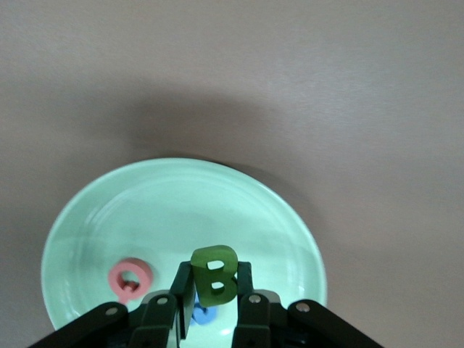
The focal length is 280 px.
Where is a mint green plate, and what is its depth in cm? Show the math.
Position in the image: (154, 210)
Edges: (45, 249), (305, 226)
Apparent span = sqrt((305 - 45)**2 + (249 - 226)**2) = 261 px
Physical span ~ 17.4 cm
Depth = focal length * physical span / apparent span = 280 * 17.4 / 261 = 18.7 cm
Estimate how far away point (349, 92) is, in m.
0.185
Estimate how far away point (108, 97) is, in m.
0.192
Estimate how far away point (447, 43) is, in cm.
17.5
